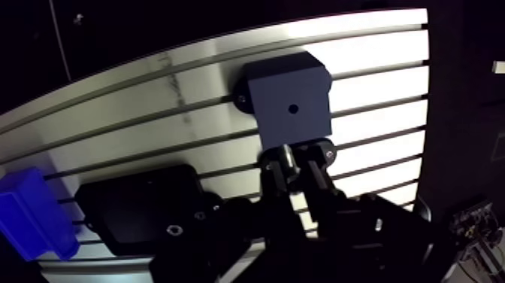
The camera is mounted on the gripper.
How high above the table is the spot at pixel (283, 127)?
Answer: 2.8 inches
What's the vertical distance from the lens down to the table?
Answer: 12.7 inches
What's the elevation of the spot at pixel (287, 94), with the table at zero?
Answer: 2.7 inches
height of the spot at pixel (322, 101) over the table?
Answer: 2.7 inches
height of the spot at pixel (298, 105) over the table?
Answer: 2.7 inches
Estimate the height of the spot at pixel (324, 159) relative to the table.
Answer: 0.8 inches
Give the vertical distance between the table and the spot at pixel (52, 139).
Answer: 0.0 inches
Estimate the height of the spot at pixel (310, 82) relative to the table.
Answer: 2.7 inches
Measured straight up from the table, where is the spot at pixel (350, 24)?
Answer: 0.0 inches
